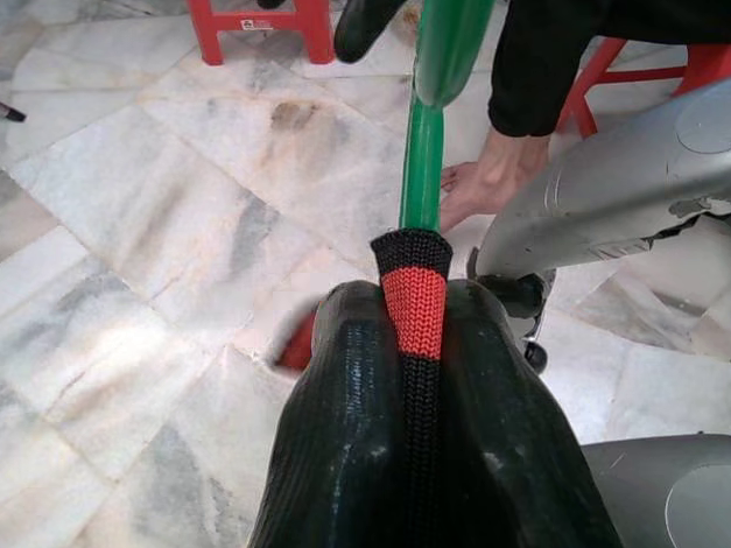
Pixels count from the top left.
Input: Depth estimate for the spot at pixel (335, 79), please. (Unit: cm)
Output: The spot at pixel (335, 79) sits about 114.3 centimeters away.
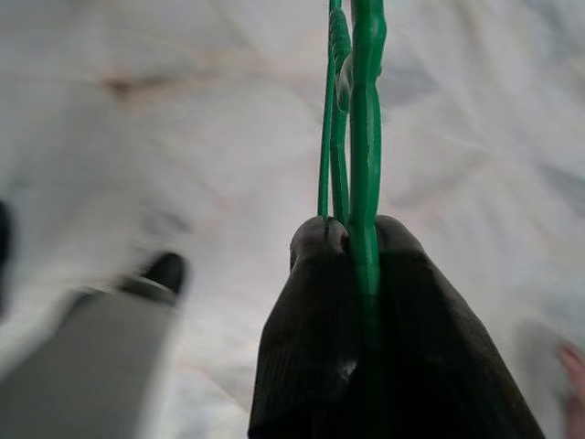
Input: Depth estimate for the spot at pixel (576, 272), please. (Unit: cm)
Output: The spot at pixel (576, 272) sits about 85.7 centimeters away.
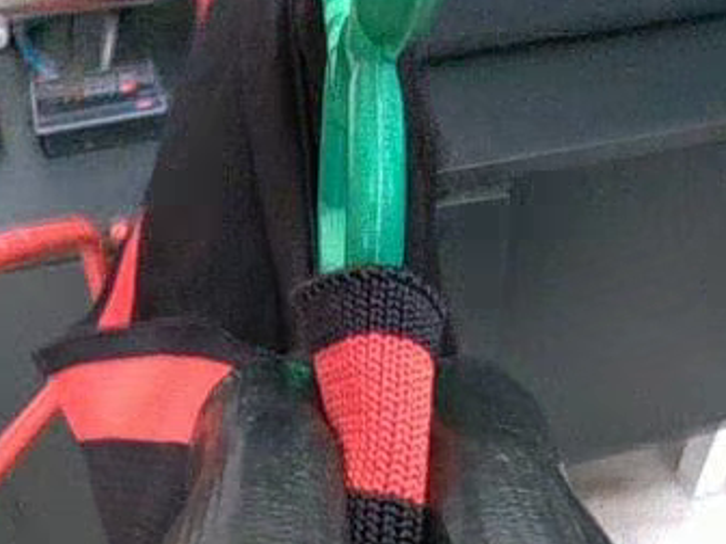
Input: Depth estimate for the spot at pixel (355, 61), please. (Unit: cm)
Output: The spot at pixel (355, 61) sits about 8.7 centimeters away.
